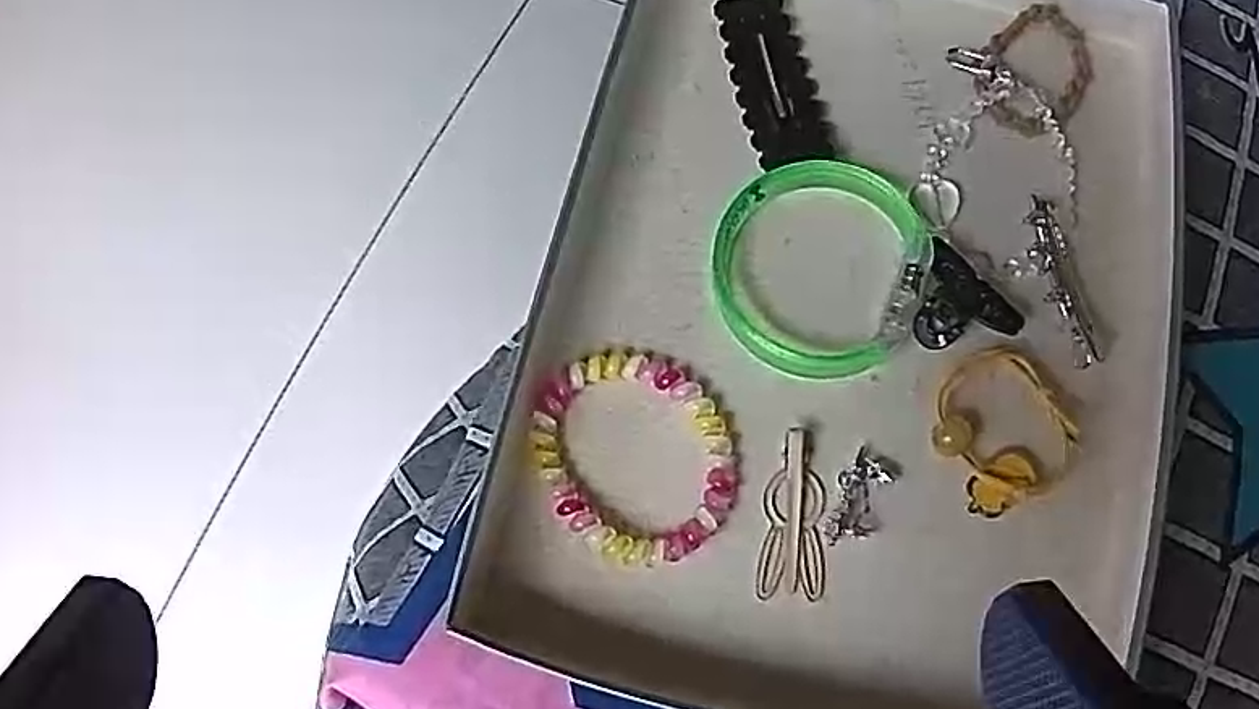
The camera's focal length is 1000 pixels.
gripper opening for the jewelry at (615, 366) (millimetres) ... 64
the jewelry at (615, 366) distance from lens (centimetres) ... 33.3
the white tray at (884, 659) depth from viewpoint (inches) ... 11.6
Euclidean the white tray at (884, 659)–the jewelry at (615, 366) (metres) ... 0.132
